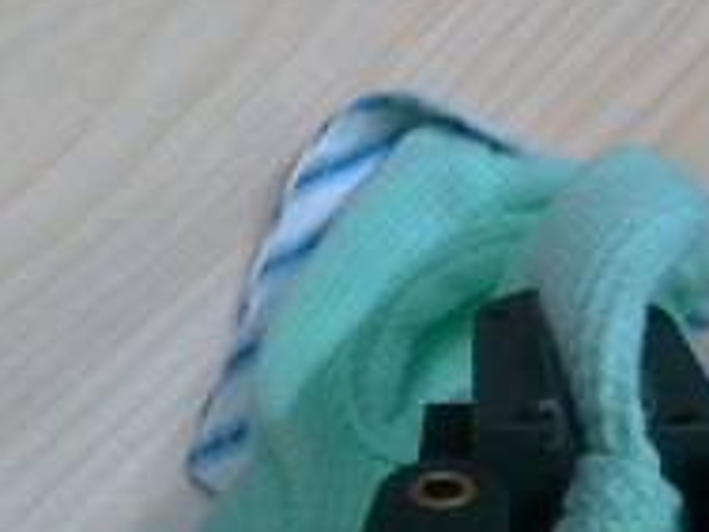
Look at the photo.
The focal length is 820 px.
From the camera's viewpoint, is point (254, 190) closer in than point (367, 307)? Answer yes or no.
no
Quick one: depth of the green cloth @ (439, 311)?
153 mm
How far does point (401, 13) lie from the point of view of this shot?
230 mm
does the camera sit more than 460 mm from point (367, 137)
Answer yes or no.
no
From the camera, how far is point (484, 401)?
83 mm
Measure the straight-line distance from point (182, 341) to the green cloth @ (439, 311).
55 mm
